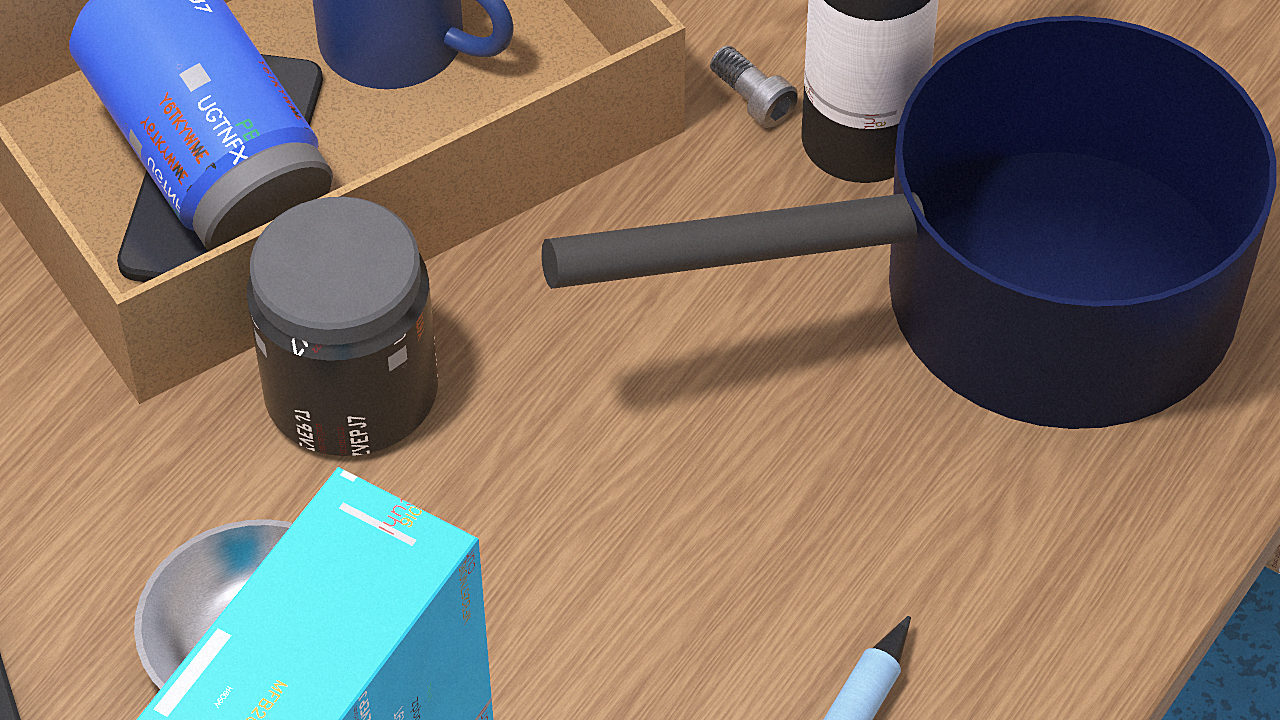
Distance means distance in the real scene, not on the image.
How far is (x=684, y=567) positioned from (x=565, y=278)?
0.146 meters

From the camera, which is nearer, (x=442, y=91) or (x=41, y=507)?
(x=41, y=507)

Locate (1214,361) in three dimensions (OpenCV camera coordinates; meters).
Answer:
(0.263, 0.001, 1.470)

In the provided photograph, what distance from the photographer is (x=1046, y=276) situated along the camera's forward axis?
150.9cm

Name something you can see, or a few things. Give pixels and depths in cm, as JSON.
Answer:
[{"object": "jar", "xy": [342, 326], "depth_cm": 137.6}]

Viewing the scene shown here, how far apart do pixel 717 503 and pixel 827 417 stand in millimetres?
69

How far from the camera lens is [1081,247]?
4.983 ft

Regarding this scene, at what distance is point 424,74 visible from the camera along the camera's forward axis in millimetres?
1580

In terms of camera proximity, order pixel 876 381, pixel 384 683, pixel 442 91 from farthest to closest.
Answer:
pixel 442 91 → pixel 876 381 → pixel 384 683

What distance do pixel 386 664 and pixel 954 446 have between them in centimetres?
49.2

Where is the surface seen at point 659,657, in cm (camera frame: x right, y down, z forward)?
(0.8, 12.9, 139.0)

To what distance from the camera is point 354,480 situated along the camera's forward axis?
106.0cm

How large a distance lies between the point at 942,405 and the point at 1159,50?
0.193m

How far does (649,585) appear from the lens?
1412 mm

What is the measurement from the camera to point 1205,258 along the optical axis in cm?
151.5

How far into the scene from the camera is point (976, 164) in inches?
60.92

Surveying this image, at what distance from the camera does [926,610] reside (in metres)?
1.403

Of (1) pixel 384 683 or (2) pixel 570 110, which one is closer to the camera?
(1) pixel 384 683
